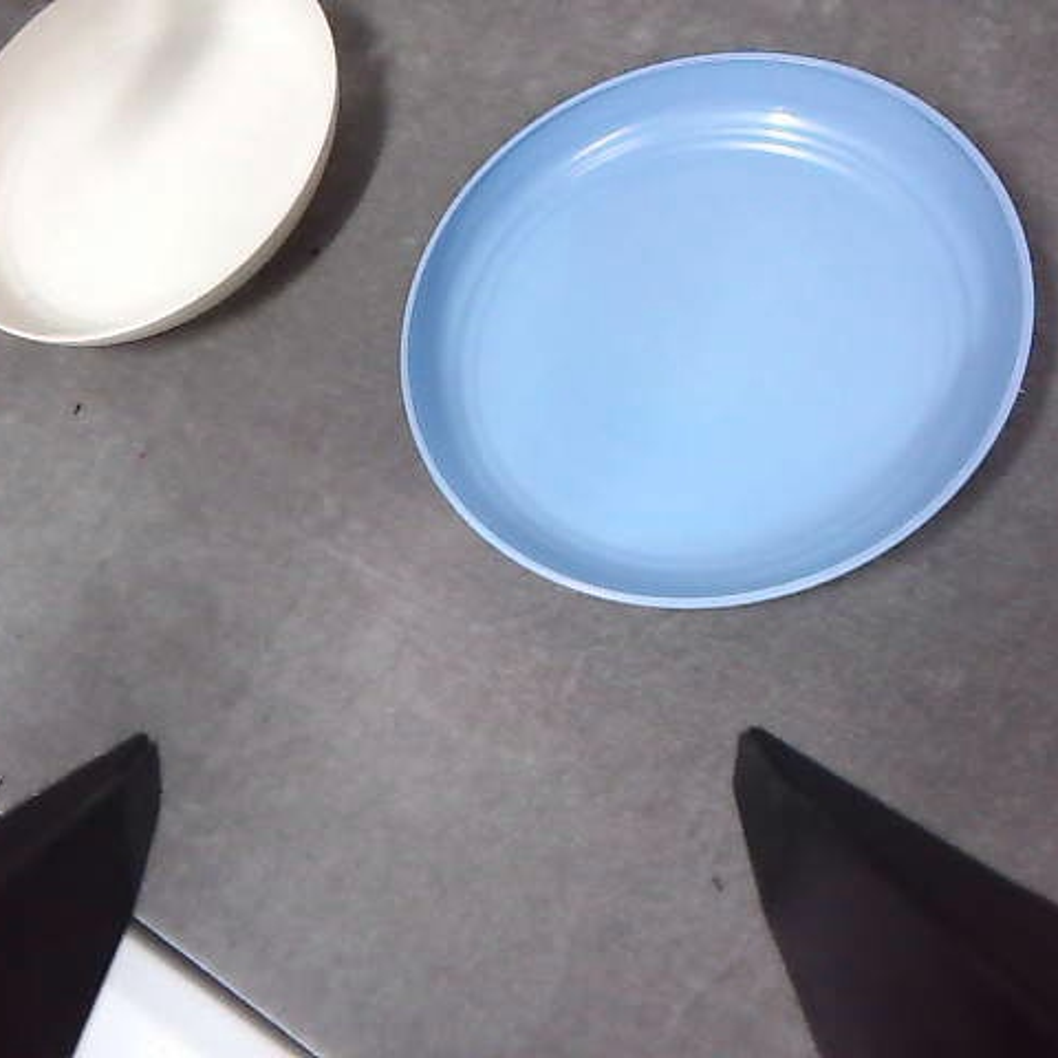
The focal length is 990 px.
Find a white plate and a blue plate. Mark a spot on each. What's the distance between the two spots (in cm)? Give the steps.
White plate: pixel (133, 159), depth: about 45.6 cm
Blue plate: pixel (717, 342), depth: about 34.4 cm
Difference across the image: about 25.8 cm
Depth difference = 45.6 - 34.4 = 11.2 cm
Distance = sqrt(difference across the image^2 + depth difference^2) = sqrt(25.8^2 + 11.2^2) = 28.1 cm
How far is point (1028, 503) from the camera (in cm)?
30.2
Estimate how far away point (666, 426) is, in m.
0.341
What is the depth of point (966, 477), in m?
0.286
